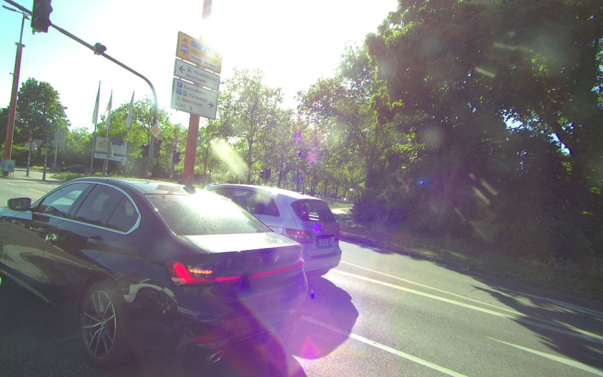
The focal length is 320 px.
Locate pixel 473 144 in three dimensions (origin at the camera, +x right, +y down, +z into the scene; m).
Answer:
(6.23, -1.52, 11.61)

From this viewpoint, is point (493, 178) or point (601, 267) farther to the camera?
point (493, 178)

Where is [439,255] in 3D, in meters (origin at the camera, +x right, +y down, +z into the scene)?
(4.69, 2.21, 10.83)

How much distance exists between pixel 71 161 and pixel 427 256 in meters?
68.6

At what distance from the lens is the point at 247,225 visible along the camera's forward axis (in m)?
3.07

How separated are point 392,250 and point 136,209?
1058cm

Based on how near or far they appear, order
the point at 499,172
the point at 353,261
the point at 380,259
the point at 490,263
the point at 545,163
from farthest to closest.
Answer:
the point at 499,172, the point at 545,163, the point at 490,263, the point at 380,259, the point at 353,261

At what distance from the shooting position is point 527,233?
11419mm

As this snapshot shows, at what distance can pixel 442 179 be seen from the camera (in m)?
15.9

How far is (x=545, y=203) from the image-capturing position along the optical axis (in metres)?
12.9

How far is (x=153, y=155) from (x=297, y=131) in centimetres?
2222

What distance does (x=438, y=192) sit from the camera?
49.9 feet

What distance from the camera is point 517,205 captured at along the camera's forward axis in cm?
1434

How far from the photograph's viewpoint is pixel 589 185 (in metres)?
15.2

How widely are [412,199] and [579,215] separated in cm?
642

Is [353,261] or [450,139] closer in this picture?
[353,261]

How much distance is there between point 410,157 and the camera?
574 inches

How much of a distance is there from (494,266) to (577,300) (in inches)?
92.3

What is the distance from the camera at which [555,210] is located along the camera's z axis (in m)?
11.7

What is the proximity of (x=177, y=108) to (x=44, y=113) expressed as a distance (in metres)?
58.5

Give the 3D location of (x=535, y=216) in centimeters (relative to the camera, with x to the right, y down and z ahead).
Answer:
(854, 100, 1164)

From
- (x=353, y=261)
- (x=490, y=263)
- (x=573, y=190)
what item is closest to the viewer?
(x=353, y=261)
